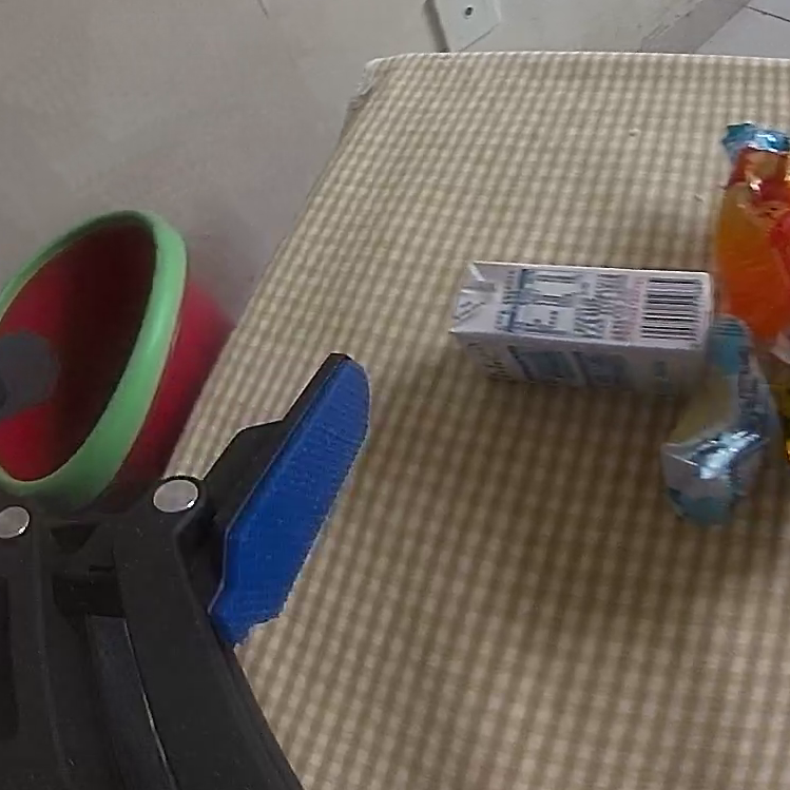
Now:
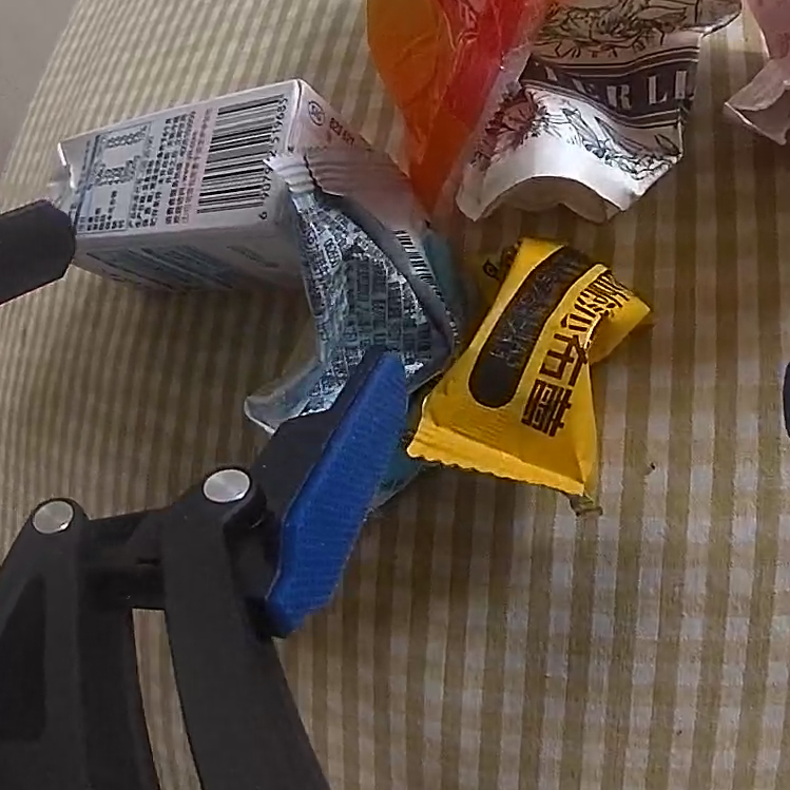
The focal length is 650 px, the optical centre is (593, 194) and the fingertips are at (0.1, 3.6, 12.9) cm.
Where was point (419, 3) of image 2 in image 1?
[755, 239]
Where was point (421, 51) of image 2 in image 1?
[754, 267]
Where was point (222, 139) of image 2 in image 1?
[654, 297]
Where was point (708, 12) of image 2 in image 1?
out of view
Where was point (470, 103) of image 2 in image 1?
out of view
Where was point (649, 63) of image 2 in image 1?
out of view
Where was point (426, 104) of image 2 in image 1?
[755, 298]
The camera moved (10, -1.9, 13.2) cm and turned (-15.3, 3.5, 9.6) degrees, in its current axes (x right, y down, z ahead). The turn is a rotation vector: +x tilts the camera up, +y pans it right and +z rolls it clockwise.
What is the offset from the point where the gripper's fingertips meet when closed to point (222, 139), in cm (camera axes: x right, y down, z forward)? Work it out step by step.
Same point in image 1: (654, 297)
Lens distortion: too large to triangulate
Depth ≈ 14.0 cm
Right of the camera ≈ -9.1 cm
Down from the camera ≈ -1.3 cm
Offset = (right, down, depth) − fingertips = (-9.1, -1.3, 14.0) − (0.1, 3.6, 12.9) = (-9.2, -4.9, 1.1) cm
Between the fingers? no
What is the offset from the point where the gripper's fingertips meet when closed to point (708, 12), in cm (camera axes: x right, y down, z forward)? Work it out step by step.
Same point in image 1: out of view, so can't triangulate
Depth ≈ 15.5 cm
Right of the camera ≈ 2.8 cm
Down from the camera ≈ -4.5 cm
Offset = (right, down, depth) − fingertips = (2.8, -4.5, 15.5) − (0.1, 3.6, 12.9) = (2.7, -8.1, 2.6) cm
Between the fingers? no
